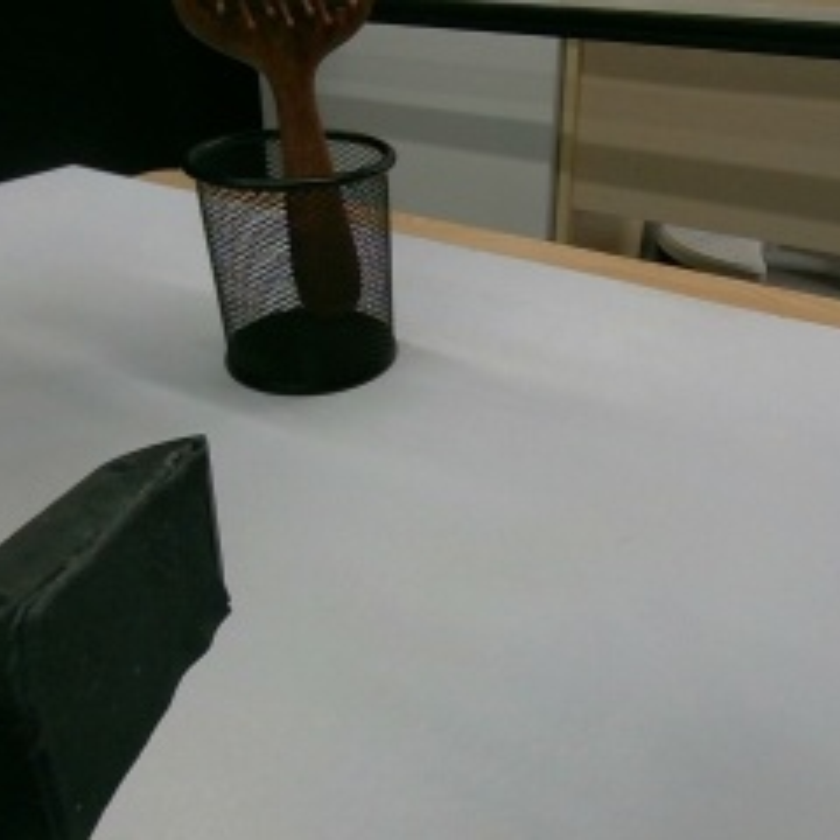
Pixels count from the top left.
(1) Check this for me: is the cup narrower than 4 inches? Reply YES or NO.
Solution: YES
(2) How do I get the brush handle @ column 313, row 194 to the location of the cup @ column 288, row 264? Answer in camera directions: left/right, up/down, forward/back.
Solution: Left 0.5 inches / down 1.0 inches / forward 0.5 inches
